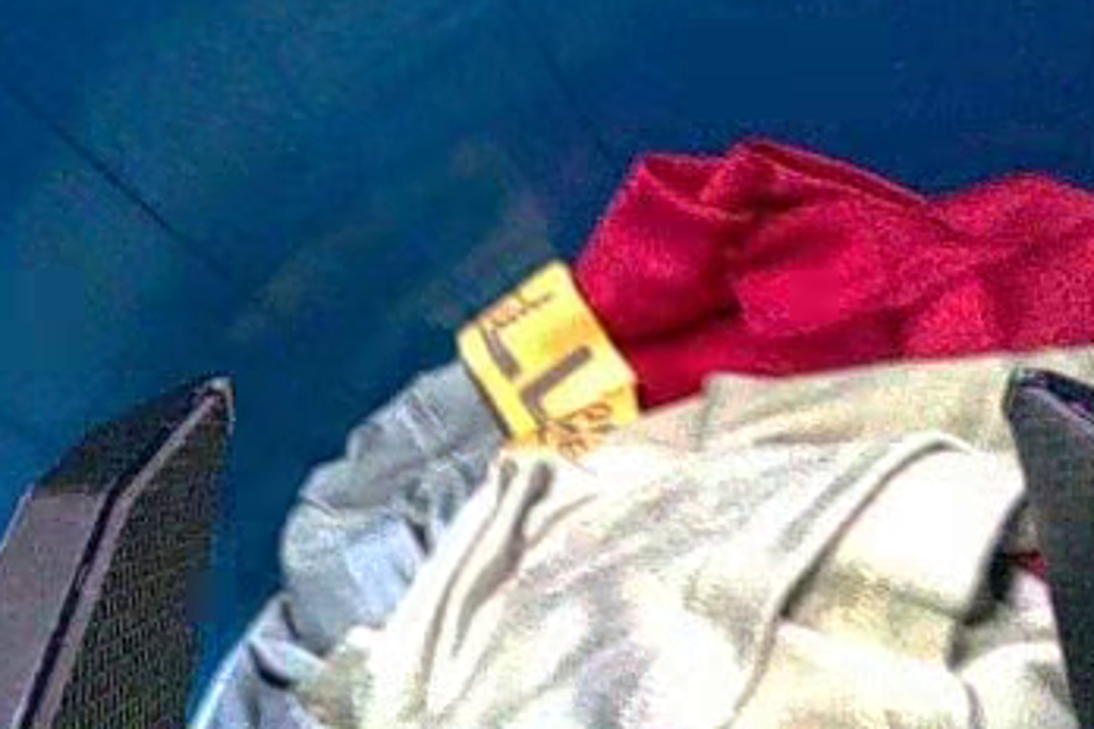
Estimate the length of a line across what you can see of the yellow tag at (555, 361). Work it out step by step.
True size ≈ 2.9 cm
Edges: (492, 400), (605, 332)
Size in pixels = √((605 − 492)² + (400 − 332)²) = 132 px
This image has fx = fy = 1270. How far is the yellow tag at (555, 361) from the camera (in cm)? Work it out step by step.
Depth = focal length × true size / size in pixels = 1270 × 2.9 / 132 = 27.9 cm
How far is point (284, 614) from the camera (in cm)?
26.2
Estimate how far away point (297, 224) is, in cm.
26.6
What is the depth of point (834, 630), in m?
0.179
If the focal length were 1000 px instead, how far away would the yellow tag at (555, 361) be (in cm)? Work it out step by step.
Depth = focal length × true size / size in pixels = 1000 × 2.9 / 132 = 22.0 cm
